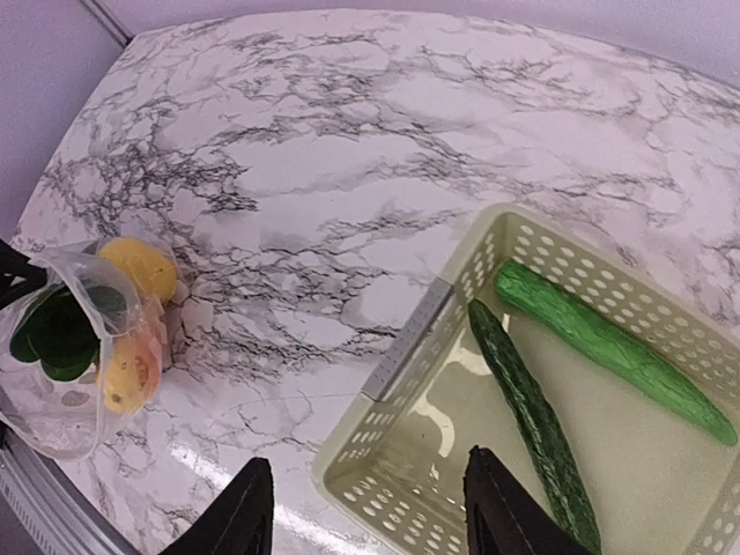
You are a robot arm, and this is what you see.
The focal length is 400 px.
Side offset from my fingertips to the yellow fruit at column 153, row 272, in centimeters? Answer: left: 19.3
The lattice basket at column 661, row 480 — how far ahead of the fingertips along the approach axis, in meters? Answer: 0.061
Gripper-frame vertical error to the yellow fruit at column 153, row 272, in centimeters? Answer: down: 5.8
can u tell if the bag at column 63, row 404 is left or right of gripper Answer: left
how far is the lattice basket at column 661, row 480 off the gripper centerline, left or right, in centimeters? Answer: right: 22.7
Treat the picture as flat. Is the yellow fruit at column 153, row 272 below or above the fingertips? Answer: above
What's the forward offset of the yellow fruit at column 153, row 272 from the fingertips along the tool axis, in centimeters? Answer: 24.4
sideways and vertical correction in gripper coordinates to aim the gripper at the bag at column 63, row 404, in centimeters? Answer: left: 24.2, down: 11.6
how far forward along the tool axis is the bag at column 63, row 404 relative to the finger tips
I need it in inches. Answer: 4.7
